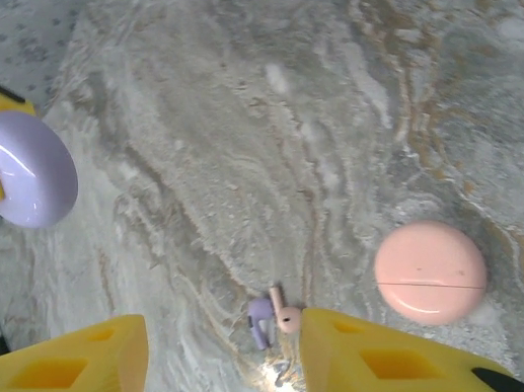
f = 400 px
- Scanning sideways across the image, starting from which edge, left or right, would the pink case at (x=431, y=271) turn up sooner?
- Right.
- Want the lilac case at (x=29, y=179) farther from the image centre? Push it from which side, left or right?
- Right.
